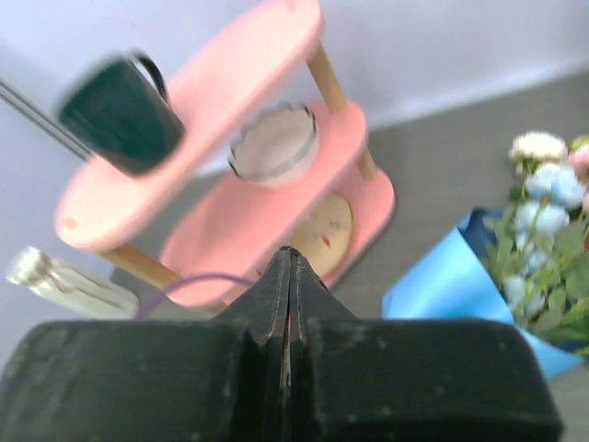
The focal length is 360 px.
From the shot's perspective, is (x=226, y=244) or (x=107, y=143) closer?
(x=107, y=143)

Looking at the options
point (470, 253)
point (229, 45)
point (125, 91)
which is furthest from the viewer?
point (229, 45)

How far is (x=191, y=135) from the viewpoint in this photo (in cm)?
36.7

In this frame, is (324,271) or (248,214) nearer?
(248,214)

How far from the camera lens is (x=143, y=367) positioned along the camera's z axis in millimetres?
32

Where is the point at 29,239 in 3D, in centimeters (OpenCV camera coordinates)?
(-60.9, 4.4, 81.6)

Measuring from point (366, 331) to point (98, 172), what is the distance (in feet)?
1.513

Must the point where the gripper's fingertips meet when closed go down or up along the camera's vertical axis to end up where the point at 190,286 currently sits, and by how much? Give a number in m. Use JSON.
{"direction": "down", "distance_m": 0.071}

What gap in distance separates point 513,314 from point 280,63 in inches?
15.57

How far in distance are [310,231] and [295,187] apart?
6.34 inches

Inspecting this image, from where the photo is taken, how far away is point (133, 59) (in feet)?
1.171

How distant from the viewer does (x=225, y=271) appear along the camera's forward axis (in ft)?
1.552

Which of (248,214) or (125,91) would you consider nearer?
(125,91)

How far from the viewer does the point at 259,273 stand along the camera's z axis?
47.3 cm

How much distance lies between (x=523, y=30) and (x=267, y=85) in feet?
1.727

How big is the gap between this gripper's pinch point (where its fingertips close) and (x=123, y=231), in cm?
24.7

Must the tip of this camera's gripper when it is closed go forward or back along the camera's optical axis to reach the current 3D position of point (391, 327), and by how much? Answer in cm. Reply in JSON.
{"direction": "back", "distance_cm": 11.5}

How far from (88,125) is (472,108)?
0.657 m

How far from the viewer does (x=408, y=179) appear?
2.170 ft

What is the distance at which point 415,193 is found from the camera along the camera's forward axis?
2.095ft

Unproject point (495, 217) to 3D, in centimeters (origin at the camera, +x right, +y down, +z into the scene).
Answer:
(30.1, -0.4, 54.0)

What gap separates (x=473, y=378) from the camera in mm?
31

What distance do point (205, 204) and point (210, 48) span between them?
0.226 metres

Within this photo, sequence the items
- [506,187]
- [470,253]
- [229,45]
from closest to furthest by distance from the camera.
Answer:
1. [470,253]
2. [229,45]
3. [506,187]

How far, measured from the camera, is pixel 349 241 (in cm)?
58.8

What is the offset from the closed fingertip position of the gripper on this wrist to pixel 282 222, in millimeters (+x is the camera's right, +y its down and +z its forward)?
(-15, -16, 327)

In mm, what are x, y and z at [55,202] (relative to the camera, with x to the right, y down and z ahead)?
(-595, -46, 884)
